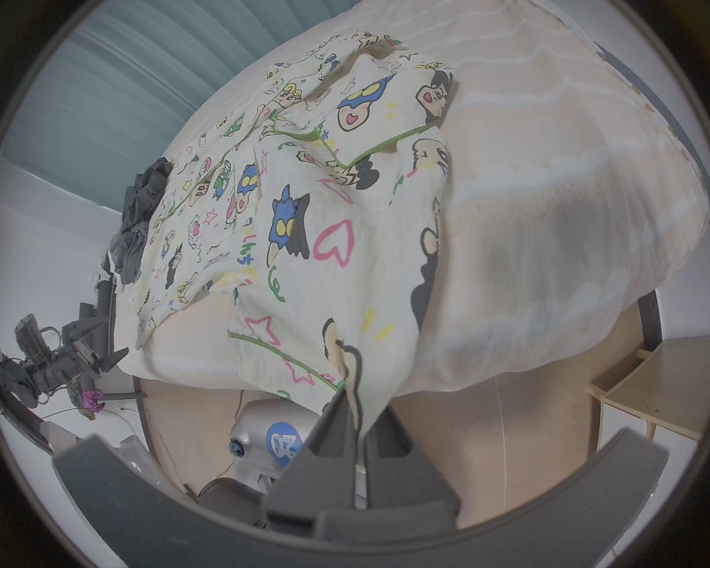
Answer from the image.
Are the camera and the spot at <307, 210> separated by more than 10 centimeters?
No.

